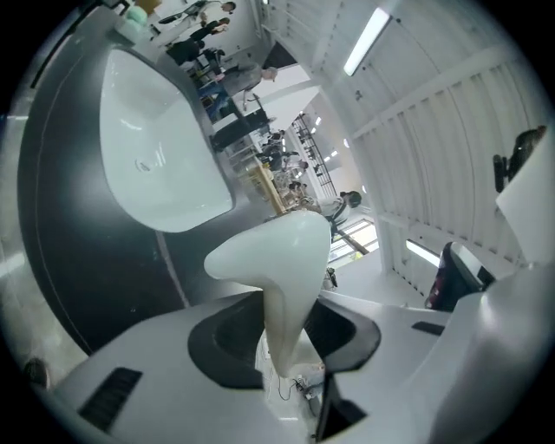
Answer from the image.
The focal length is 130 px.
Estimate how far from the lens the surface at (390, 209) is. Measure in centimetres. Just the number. 236.7
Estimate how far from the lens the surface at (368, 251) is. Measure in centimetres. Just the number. 459.5
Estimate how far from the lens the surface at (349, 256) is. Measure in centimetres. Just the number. 500.7
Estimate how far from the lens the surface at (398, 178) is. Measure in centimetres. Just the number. 179.3
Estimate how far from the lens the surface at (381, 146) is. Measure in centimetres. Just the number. 180.9
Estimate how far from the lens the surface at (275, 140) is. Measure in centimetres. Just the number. 438.4
